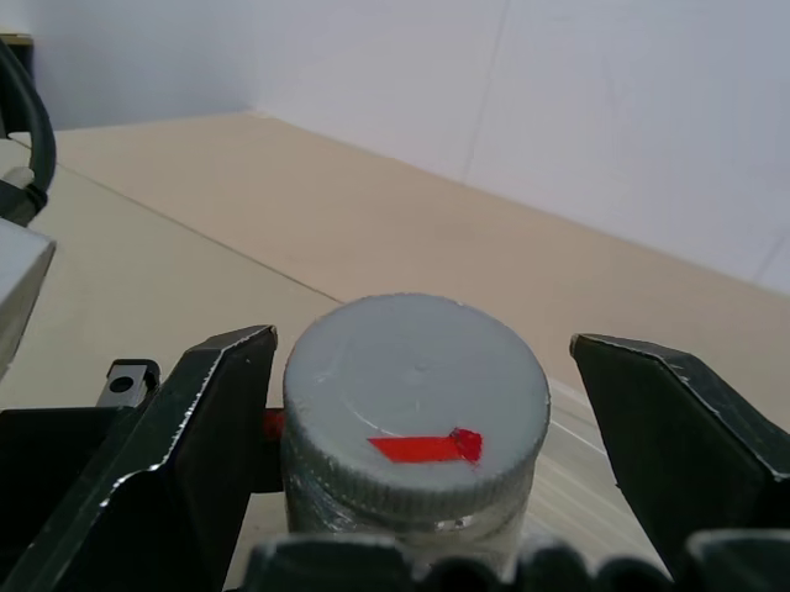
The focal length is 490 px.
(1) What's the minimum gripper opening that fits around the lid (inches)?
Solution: Somewhere near 1.7 in.
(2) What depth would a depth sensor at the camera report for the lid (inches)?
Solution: Looks like 2.9 in.
